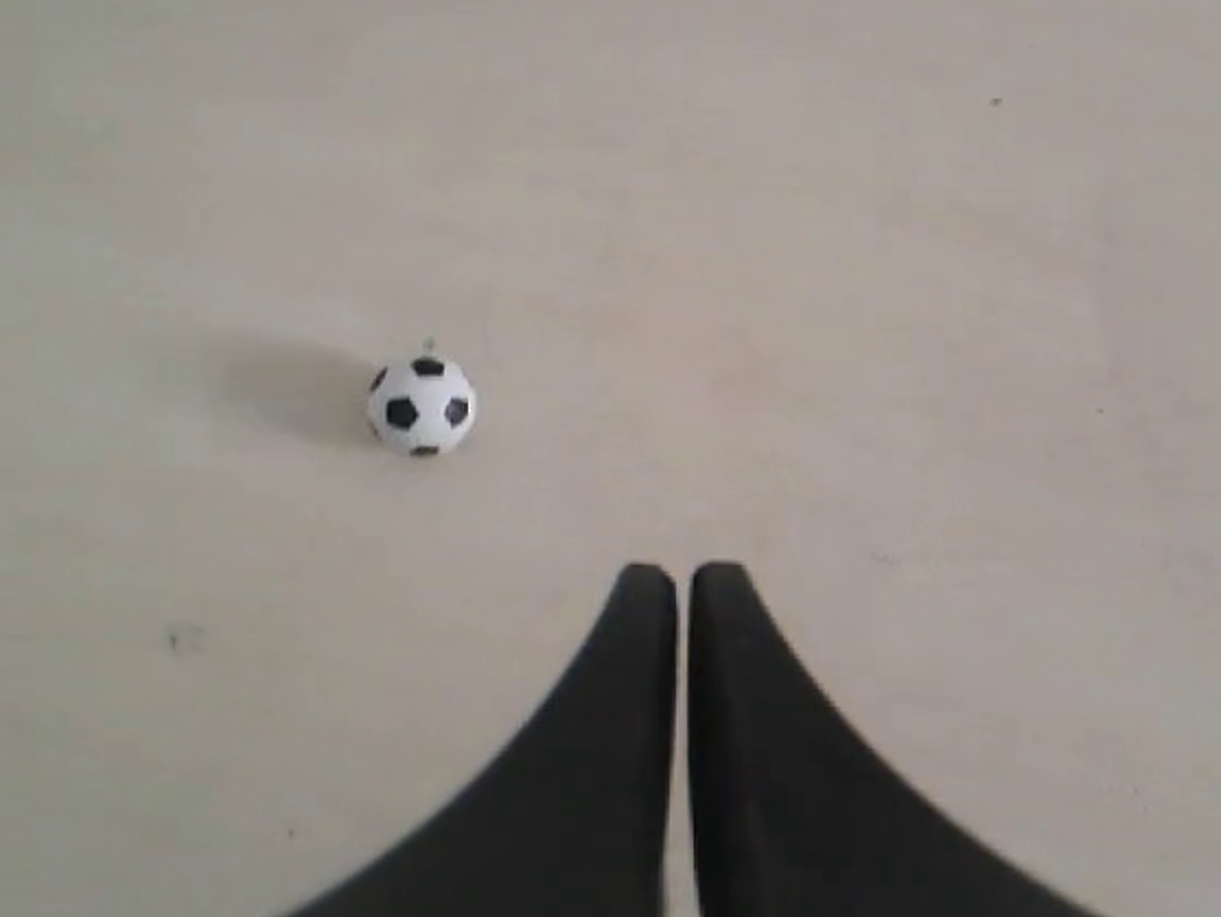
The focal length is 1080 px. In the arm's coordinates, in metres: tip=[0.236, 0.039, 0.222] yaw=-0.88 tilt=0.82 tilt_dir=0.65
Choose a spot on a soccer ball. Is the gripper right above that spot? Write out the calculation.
Soccer ball: at (421, 408)
Going straight down, the gripper lands at: (636, 798)
Error right in the picture ≈ -0.075 m
Error up in the picture ≈ 0.113 m
Picture right, in the arm's axes = (cos(yaw), sin(yaw)) = (cos(-0.88), sin(-0.88)) = (0.637, -0.771)
Picture up, in the arm's axes = (-sin(yaw), cos(yaw)) = (0.771, 0.637)
Move = error right × picture right + error up × picture up = -0.075 × (0.637, -0.771) + 0.113 × (0.771, 0.637) = (0.039, 0.130) m
New position = tip + move = (0.236, 0.039) + (0.039, 0.130) = (0.275, 0.169) m
Length of the move = √(0.039² + 0.130²) = 0.136 m
Lined up (within 0.02 m)? 0.136 ≥ 0.02, so no
